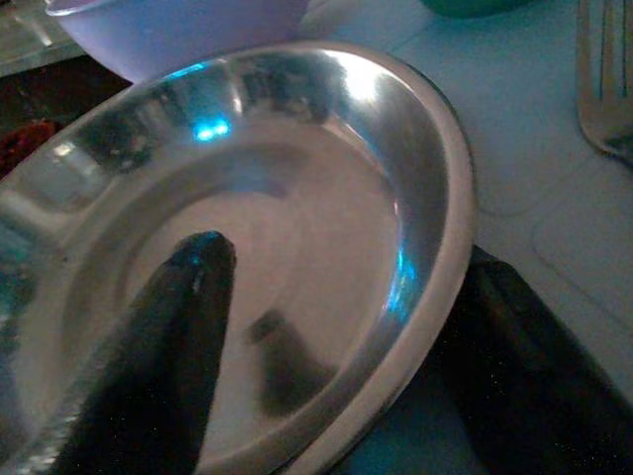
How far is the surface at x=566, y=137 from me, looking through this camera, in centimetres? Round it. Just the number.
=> 12
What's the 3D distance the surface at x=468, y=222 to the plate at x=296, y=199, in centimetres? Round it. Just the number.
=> 8
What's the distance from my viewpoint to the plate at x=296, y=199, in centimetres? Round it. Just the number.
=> 14
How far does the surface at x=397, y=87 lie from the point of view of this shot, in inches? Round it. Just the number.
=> 5
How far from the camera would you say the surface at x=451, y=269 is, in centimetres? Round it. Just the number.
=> 7
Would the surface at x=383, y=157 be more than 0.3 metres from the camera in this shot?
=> no
